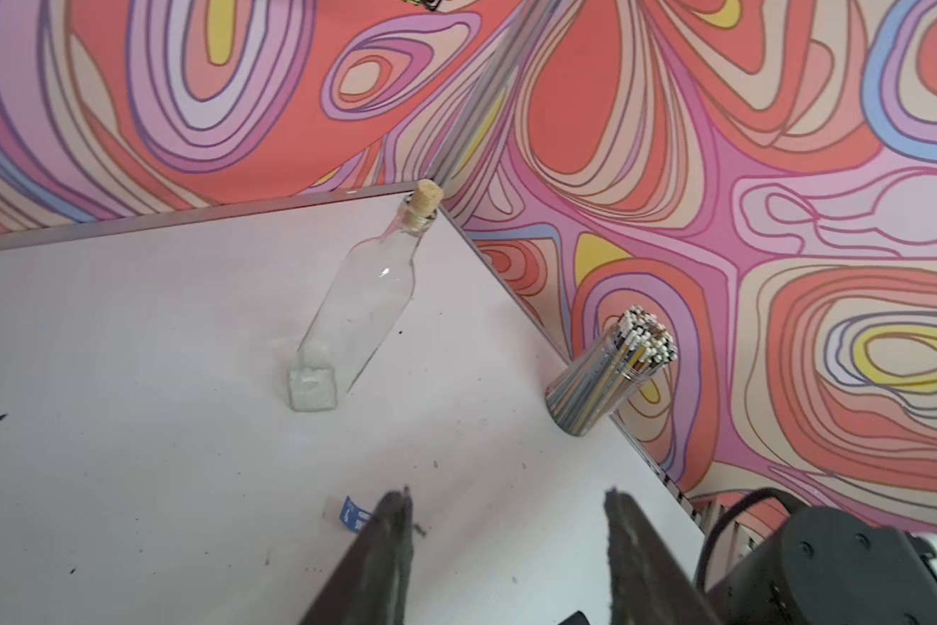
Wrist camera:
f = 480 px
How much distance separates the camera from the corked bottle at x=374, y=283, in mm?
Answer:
405 millimetres
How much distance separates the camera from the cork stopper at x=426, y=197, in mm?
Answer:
370 millimetres
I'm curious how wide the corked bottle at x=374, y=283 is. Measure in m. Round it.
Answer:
0.07 metres
